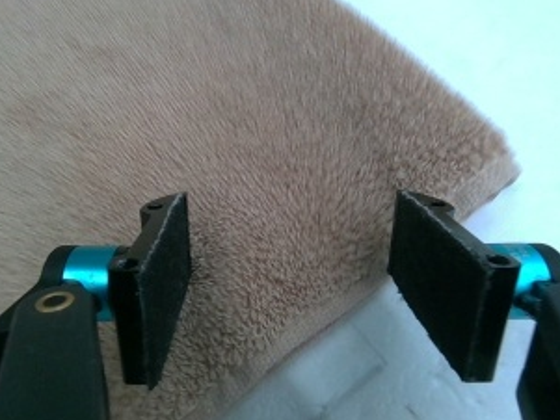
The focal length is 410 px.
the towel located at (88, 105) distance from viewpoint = 13.0 cm.
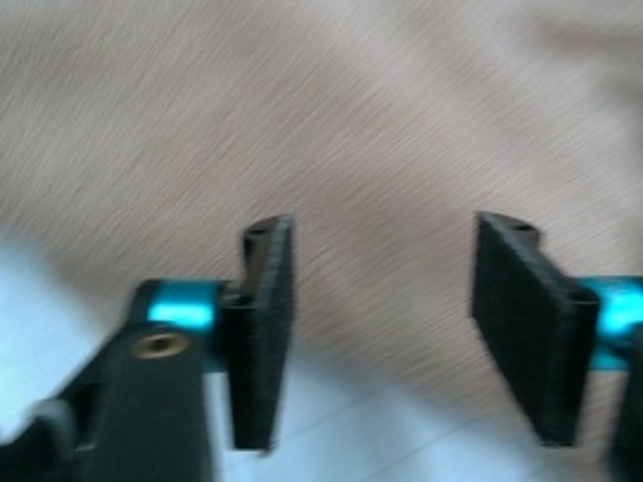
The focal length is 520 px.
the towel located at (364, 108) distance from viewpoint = 22.0 cm.
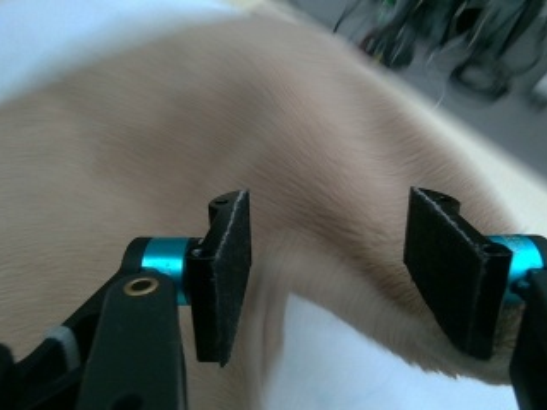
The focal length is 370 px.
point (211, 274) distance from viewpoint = 7.5 cm.
